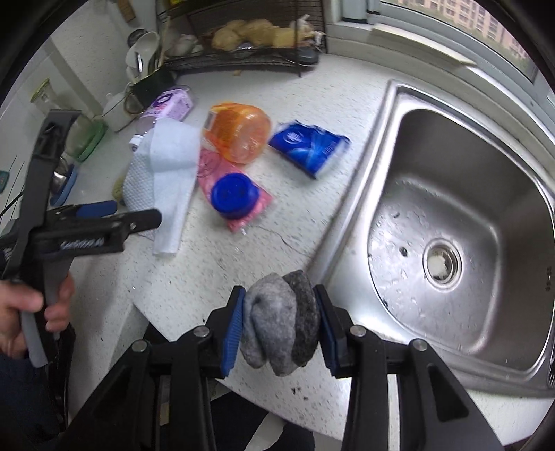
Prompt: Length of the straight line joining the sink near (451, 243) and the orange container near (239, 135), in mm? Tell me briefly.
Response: Approximately 442 mm.

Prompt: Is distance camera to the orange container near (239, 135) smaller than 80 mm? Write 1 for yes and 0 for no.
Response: 0

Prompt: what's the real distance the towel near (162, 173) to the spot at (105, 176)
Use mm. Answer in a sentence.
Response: It's about 210 mm.

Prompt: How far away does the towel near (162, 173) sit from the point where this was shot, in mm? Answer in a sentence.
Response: Its depth is about 213 mm.

